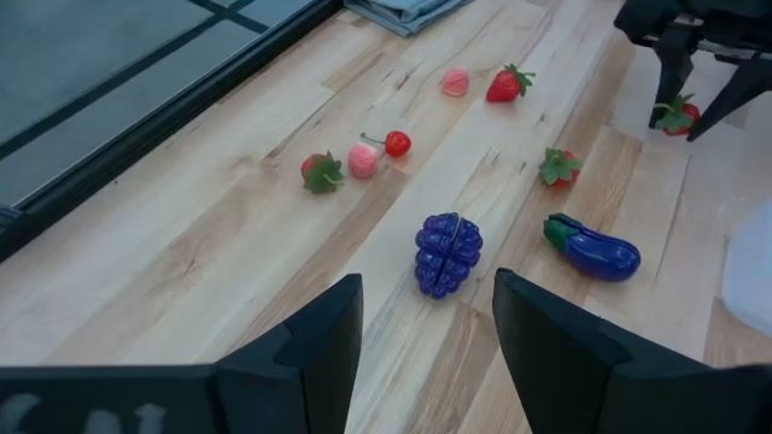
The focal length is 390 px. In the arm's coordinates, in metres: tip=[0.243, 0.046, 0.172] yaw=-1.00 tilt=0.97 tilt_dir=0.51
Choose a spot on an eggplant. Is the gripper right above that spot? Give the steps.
Eggplant: pixel (594, 246)
Where the gripper would land: (383, 410)
Offset right in the image ≈ 0.159 m
Offset up in the image ≈ 0.111 m
Image right, in the arm's axes = (cos(yaw), sin(yaw)) = (cos(-1.00), sin(-1.00)) = (0.540, -0.841)
Image up, in the arm's axes = (-sin(yaw), cos(yaw)) = (0.841, 0.540)
Move = offset right * image right + offset up * image up = 0.159 * (0.540, -0.841) + 0.111 * (0.841, 0.540) = (0.179, -0.074) m
New position = tip + move = (0.243, 0.046) + (0.179, -0.074) = (0.422, -0.028) m
Length of the move = sqrt(0.179^2 + (-0.074)^2) = 0.194 m
Lined up (within 0.02 m)? 0.194 >= 0.02, so no
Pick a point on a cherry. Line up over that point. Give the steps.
Cherry: pixel (396, 144)
Where the gripper would land: (383, 410)
Offset right in the image ≈ 0.007 m
Offset up in the image ≈ 0.224 m
Image right, in the arm's axes = (cos(yaw), sin(yaw)) = (cos(-1.00), sin(-1.00)) = (0.540, -0.841)
Image up, in the arm's axes = (-sin(yaw), cos(yaw)) = (0.841, 0.540)
Move = offset right * image right + offset up * image up = 0.007 * (0.540, -0.841) + 0.224 * (0.841, 0.540) = (0.192, 0.115) m
New position = tip + move = (0.243, 0.046) + (0.192, 0.115) = (0.435, 0.161) m
Length of the move = sqrt(0.192^2 + 0.115^2) = 0.224 m
Already lined up (within 0.02 m)? 0.224 >= 0.02, so no
